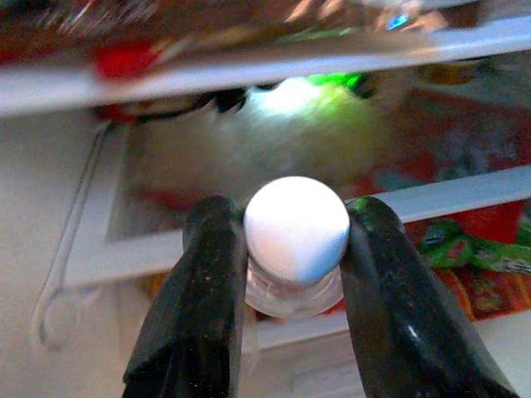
The width across the white cap works out to 2.8 cm.
The camera is separated from the white cap by 8.9 cm.
